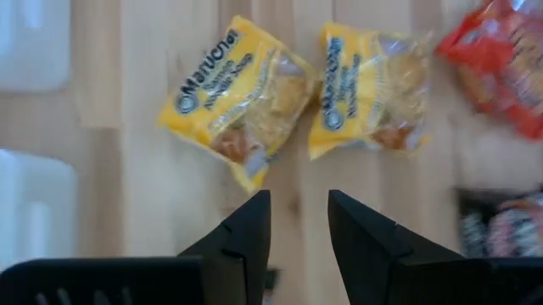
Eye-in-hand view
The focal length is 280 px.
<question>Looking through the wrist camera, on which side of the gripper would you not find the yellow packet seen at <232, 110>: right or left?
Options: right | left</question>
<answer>right</answer>
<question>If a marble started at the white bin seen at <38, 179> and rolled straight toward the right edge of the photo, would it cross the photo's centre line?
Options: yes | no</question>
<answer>yes</answer>
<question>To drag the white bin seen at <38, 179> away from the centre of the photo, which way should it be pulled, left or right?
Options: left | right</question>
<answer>left</answer>
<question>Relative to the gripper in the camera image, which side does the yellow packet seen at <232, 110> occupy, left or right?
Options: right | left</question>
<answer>left</answer>
